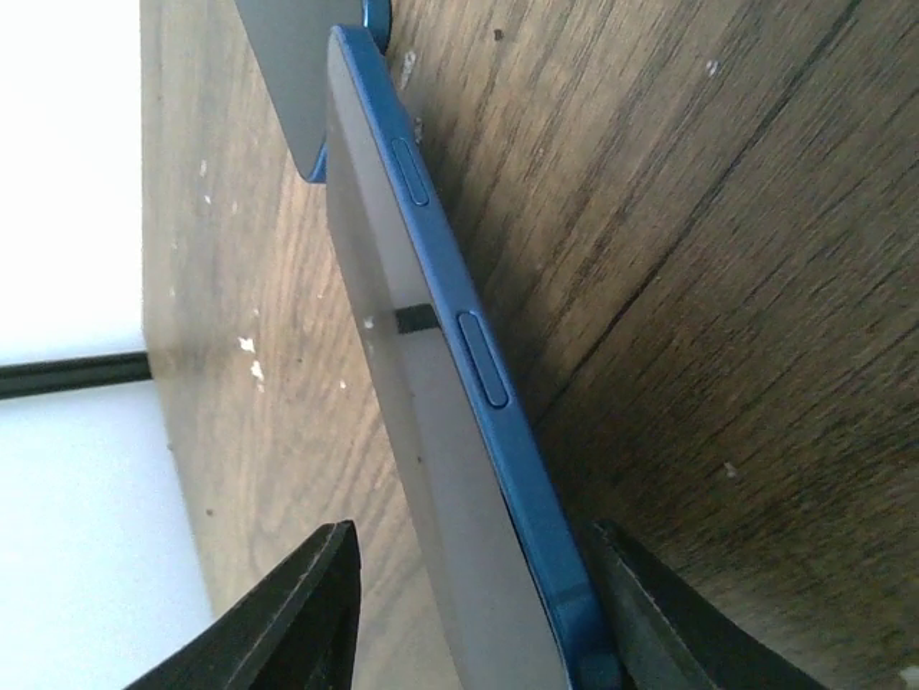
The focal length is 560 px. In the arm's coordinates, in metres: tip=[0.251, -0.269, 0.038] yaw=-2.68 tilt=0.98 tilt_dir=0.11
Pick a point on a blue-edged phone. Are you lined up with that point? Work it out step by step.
Blue-edged phone: pixel (524, 624)
Where the gripper would land if lowered straight down: (477, 552)
Offset right in the image: about 0.017 m
Offset up in the image: about -0.003 m
Image right, in the arm's axes = (cos(yaw), sin(yaw)) = (cos(-2.68), sin(-2.68)) = (-0.895, -0.445)
Image up, in the arm's axes = (-sin(yaw), cos(yaw)) = (0.445, -0.895)
Move = offset right * image right + offset up * image up = 0.017 * (-0.895, -0.445) + (-0.003) * (0.445, -0.895) = (-0.017, -0.005) m
Target = tip + move = (0.251, -0.269) + (-0.017, -0.005) = (0.234, -0.274) m
Distance to move = sqrt((-0.017)^2 + (-0.005)^2) = 0.018 m
Lined up (within 0.02 m)? 0.018 < 0.02, so yes
